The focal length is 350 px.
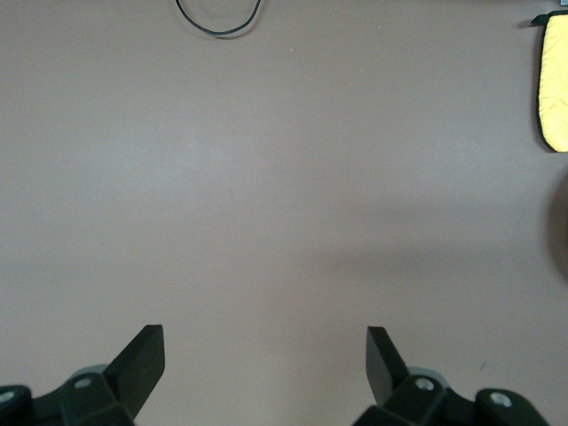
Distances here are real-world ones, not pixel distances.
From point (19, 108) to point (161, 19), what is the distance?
30.2 centimetres

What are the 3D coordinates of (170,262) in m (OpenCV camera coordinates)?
(-0.215, 0.084, 0.636)

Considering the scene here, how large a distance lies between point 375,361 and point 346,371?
22.61 inches

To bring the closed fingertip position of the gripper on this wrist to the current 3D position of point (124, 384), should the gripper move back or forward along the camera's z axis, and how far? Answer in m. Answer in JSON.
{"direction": "back", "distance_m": 0.048}

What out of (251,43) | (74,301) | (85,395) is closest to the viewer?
(85,395)

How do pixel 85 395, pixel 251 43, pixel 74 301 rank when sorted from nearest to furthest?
pixel 85 395 → pixel 251 43 → pixel 74 301

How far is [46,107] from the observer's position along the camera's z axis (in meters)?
0.612

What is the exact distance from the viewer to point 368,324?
2.110ft

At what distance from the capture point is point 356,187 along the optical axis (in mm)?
619

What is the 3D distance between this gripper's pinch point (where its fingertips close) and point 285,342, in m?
0.514

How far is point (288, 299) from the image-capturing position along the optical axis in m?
0.640

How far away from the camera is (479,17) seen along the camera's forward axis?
23.21 inches

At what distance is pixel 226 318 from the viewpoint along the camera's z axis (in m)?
0.645

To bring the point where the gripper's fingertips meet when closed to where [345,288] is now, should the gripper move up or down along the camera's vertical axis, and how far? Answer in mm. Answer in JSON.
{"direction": "down", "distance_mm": 71}

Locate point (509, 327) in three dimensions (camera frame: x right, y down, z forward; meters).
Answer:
(0.420, 0.208, 0.642)

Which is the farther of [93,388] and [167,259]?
[167,259]

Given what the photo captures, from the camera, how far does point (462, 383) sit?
653mm

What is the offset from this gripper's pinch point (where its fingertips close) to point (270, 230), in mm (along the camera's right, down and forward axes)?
(-20, -38, 464)

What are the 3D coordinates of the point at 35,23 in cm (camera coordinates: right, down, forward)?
(-43.9, -33.9, 59.9)

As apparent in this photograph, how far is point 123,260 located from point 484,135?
0.694 meters

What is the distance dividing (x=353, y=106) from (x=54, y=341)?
71.2cm

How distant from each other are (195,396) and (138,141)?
493 millimetres

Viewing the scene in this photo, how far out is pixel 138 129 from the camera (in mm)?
614

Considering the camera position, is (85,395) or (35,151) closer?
(85,395)

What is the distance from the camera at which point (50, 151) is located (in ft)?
2.033

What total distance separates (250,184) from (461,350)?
1.654ft

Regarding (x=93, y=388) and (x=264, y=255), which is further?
(x=264, y=255)
